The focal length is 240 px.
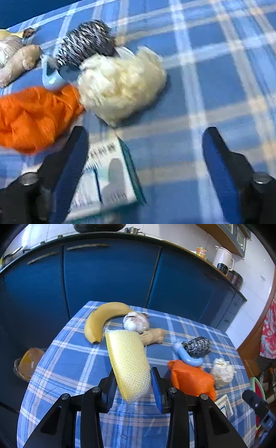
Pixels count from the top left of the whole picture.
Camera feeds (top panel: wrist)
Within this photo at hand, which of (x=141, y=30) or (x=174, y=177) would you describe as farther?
(x=141, y=30)

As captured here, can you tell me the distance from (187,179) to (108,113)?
0.074m

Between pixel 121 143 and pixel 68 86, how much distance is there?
0.091 meters

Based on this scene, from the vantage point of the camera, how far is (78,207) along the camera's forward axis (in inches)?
5.91

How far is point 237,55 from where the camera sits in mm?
199

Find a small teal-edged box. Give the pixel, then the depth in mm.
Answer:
(109, 179), 156 mm

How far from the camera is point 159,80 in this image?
0.186 meters

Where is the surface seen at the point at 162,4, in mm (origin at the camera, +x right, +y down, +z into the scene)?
(30, -130, 275)

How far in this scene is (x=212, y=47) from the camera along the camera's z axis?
213 millimetres

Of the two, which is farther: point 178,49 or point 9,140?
point 178,49

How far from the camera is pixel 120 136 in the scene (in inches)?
7.66

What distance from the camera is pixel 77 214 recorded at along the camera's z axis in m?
0.148

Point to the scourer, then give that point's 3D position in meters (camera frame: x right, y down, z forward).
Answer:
[88,42], at (-0.050, -0.067, 0.227)

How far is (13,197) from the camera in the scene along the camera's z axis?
0.232 feet

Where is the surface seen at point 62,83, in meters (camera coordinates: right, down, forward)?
(-0.072, -0.026, 0.222)

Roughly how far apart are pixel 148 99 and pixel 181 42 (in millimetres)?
79

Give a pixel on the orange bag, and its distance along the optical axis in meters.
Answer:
(32, 116), 0.182 meters

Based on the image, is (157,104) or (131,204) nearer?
(131,204)

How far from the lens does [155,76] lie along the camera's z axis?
0.597 ft

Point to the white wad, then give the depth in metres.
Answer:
(123, 84), 0.172 metres

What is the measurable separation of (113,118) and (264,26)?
0.170 metres
